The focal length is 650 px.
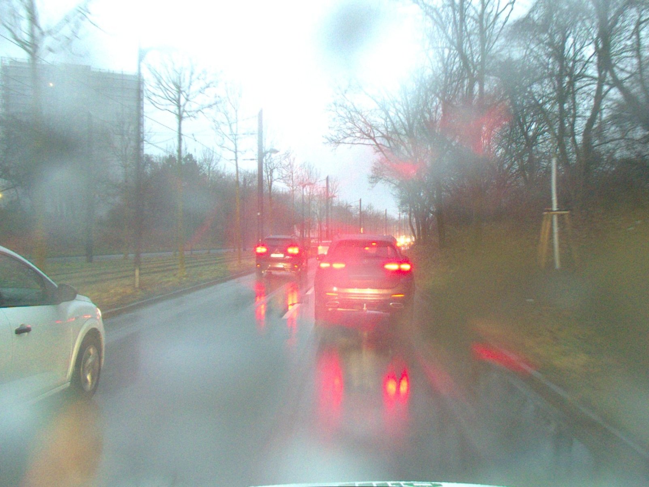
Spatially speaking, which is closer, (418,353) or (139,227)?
(418,353)

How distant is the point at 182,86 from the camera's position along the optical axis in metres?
22.2

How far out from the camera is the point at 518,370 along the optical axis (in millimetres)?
7492

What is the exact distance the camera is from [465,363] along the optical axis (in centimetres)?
1088

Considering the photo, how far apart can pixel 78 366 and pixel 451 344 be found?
6739mm

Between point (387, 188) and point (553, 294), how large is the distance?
13.2 ft

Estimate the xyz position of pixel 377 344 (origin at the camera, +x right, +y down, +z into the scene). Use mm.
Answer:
(902, 1618, 11019)

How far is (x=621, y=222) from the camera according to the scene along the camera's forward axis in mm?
15959

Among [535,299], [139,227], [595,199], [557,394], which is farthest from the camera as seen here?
[595,199]

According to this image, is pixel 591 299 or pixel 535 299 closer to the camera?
pixel 591 299

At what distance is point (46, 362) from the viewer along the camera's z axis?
5239 millimetres

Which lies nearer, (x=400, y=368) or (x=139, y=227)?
(x=400, y=368)

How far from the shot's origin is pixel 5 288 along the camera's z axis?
184 inches

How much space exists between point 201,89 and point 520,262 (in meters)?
11.6

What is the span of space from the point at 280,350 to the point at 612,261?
22.7 feet

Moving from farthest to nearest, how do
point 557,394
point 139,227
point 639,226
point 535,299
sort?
1. point 139,227
2. point 639,226
3. point 535,299
4. point 557,394

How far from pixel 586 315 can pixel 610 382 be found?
4727 mm

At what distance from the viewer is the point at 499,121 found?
18.1 meters

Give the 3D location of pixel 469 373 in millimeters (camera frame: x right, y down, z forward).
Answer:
(2468, 2105, 11058)

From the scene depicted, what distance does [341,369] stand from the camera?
36.4 ft

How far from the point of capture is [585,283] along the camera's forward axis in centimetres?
1242

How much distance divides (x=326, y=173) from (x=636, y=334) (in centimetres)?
543

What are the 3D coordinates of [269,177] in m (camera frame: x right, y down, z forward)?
(-3.55, -4.02, 42.49)
